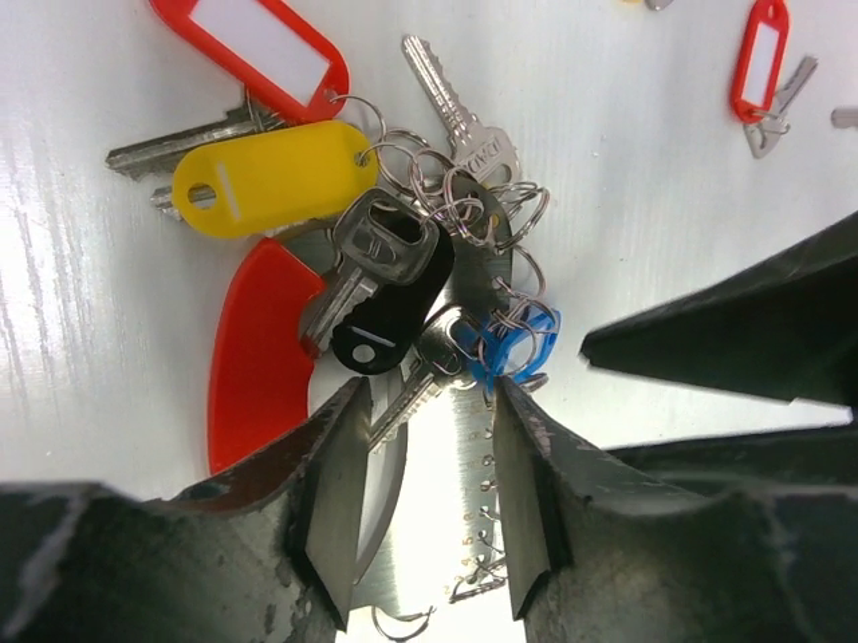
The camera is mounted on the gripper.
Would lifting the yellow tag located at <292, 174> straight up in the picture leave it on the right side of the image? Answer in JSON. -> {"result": "no"}
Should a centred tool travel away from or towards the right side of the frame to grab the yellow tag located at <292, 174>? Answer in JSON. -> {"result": "away from"}
